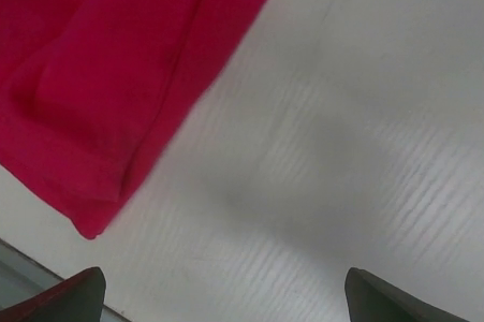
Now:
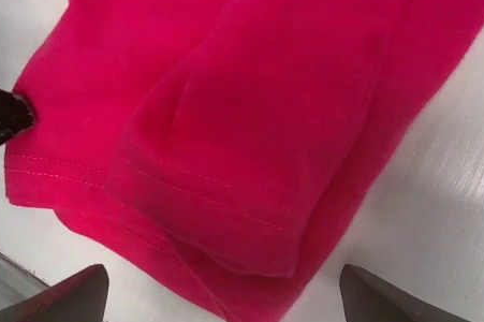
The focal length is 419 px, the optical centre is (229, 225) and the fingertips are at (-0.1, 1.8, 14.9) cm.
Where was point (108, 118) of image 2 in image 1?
out of view
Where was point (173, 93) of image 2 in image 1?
[35, 70]
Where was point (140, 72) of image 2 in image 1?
[15, 48]
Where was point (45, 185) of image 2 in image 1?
out of view
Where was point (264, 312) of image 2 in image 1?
[97, 220]
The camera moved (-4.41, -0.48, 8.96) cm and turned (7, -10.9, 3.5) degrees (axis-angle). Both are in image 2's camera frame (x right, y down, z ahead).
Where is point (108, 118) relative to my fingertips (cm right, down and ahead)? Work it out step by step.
Same point in image 1: out of view, so can't triangulate
Depth ≈ 17.0 cm
Right of the camera = (x - centre x) * depth / focal length = (108 - 229) * 17.0 / 419 = -4.9 cm
Down from the camera = (y - centre y) * depth / focal length = (118 - 225) * 17.0 / 419 = -4.3 cm
Offset = (right, down, depth) - fingertips = (-4.9, -4.3, 17.0) - (-0.1, 1.8, 14.9) = (-4.8, -6.1, 2.1) cm
Between the fingers? no
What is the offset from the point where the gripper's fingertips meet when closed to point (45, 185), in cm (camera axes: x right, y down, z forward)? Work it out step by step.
Same point in image 1: out of view, so can't triangulate
Depth ≈ 17.8 cm
Right of the camera = (x - centre x) * depth / focal length = (45 - 229) * 17.8 / 419 = -7.8 cm
Down from the camera = (y - centre y) * depth / focal length = (185 - 225) * 17.8 / 419 = -1.7 cm
Offset = (right, down, depth) - fingertips = (-7.8, -1.7, 17.8) - (-0.1, 1.8, 14.9) = (-7.7, -3.5, 2.9) cm
Between the fingers? no
